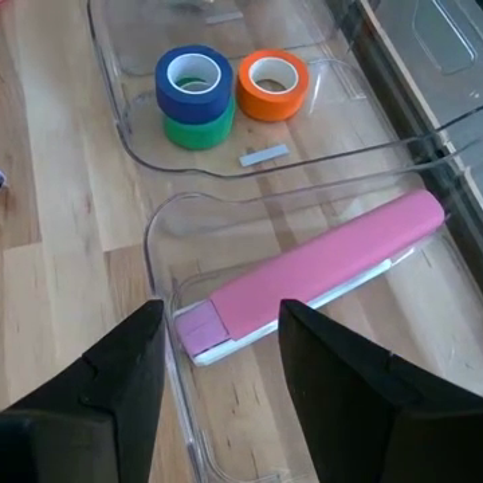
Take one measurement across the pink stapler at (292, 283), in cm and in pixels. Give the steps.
Physical size ≈ 17.6 cm
Edges: (181, 342), (440, 206)
Size in pixels = √((440 - 181)² + (342 - 206)²) = 293 px
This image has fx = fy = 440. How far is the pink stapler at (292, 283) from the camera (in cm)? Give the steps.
Depth = focal length · physical size / size in pixels = 440 · 17.6 / 293 = 26.4 cm
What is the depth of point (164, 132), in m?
0.376
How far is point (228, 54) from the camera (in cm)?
42.2
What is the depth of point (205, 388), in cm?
29.3
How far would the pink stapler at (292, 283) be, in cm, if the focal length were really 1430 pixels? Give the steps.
Depth = focal length · physical size / size in pixels = 1430 · 17.6 / 293 = 85.9 cm
